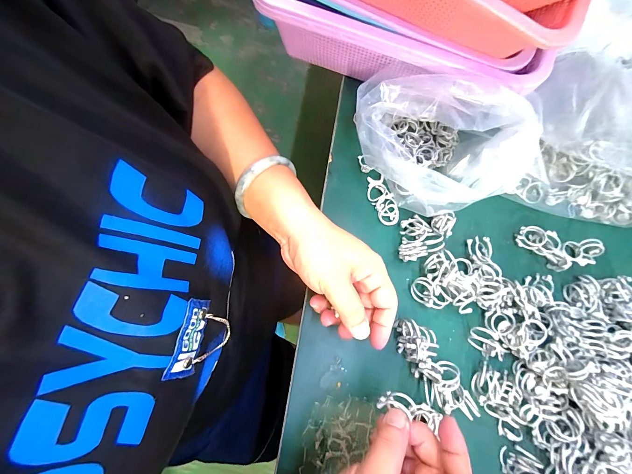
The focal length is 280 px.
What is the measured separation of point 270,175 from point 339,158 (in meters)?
0.114

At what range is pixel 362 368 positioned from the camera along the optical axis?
283 millimetres

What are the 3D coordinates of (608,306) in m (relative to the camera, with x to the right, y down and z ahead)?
(0.307, 0.073, 0.299)

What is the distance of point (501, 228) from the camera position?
0.328 m

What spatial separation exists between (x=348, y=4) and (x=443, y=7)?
86 millimetres

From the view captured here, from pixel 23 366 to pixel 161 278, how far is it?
69 mm

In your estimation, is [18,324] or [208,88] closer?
[18,324]

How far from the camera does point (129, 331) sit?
166mm

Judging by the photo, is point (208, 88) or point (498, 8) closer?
point (498, 8)

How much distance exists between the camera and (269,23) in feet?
3.904

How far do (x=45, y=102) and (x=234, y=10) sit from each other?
1.417m

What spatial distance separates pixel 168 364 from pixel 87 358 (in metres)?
0.043

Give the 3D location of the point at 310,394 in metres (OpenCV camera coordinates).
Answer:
(-0.006, 0.152, 0.274)

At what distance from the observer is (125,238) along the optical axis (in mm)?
158

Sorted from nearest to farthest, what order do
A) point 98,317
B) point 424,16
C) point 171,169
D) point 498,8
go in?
1. point 98,317
2. point 171,169
3. point 498,8
4. point 424,16

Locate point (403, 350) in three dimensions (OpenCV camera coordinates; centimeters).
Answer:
(8.9, 11.5, 28.8)

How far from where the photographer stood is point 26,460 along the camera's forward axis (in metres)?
0.129

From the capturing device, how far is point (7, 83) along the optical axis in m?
0.118

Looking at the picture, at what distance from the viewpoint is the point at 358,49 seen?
11.30 inches

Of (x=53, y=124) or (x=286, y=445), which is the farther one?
(x=286, y=445)

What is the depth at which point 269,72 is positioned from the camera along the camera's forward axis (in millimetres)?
1156

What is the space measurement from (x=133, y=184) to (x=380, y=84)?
0.239 m

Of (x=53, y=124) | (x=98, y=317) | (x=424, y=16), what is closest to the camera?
(x=53, y=124)
